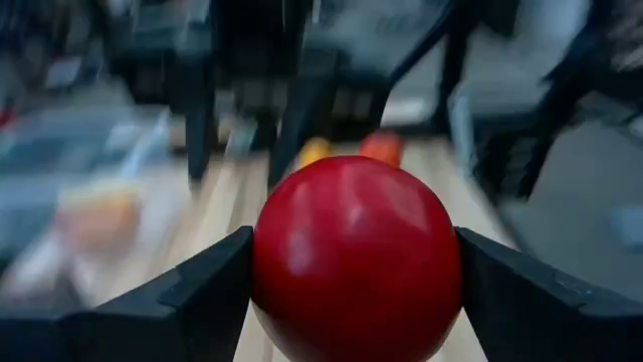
fingertips → the red fruit at (x=356, y=293):
2.9 centimetres
